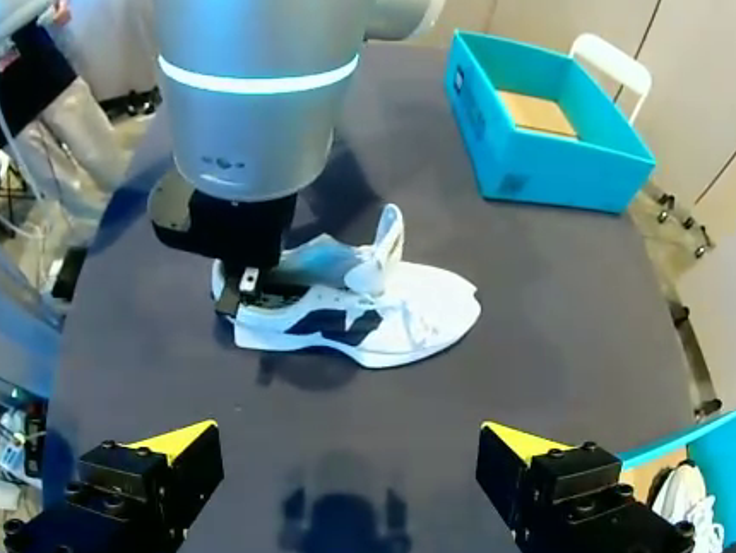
What's the 3D distance the spot at (420, 95) to the spot at (521, 291)? Reply in plain English. approx 47.7 cm
Can you tell how far the spot at (79, 240) is from the camera? Reply in plain English. The spot at (79, 240) sits about 137.0 cm away.
Can you tell how far the spot at (175, 310) is from the camera? Reply in plain English. Depth: 42.2 cm.
Distance of the spot at (293, 231) relative to the spot at (606, 269)? Reply in plain English. Best guess: 49.4 cm.
How far is the spot at (519, 391) away from the spot at (175, 310)? Reply in plain English. Straight line: 44.7 cm.
the spot at (519, 391) further from lens than the spot at (293, 231) nope
